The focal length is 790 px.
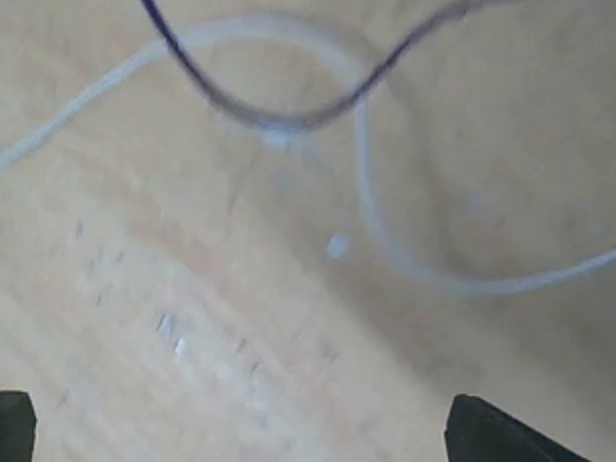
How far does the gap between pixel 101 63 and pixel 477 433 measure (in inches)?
6.06

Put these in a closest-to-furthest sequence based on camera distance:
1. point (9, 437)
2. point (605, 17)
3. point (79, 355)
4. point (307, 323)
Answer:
point (9, 437)
point (605, 17)
point (307, 323)
point (79, 355)

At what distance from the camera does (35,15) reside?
23.6cm

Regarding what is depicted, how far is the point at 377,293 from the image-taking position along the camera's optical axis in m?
0.202

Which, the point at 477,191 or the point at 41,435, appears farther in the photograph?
the point at 41,435

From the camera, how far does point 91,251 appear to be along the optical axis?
23.1cm

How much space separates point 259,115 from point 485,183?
0.062 m

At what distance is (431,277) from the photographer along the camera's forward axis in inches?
7.77

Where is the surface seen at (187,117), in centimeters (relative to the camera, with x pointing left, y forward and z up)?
(3.4, 22.0, 3.1)

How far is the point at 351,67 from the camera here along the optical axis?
0.669ft

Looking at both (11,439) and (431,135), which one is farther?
(431,135)

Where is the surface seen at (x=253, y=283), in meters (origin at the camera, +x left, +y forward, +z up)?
(0.015, 0.213, -0.014)

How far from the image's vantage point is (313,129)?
0.208m

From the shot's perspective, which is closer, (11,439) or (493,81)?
(11,439)

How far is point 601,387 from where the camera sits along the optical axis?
18.4 centimetres

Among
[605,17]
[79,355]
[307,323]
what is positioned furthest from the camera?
[79,355]

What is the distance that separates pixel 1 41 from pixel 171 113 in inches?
2.49

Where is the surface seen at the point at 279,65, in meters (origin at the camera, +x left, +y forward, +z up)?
(0.008, 0.211, 0.043)

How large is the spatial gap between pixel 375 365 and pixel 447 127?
62mm

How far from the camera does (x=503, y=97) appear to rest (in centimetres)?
19.2

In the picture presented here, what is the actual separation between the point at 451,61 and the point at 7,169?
0.446ft

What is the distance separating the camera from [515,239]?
0.626ft

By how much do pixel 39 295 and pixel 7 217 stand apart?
0.026 m
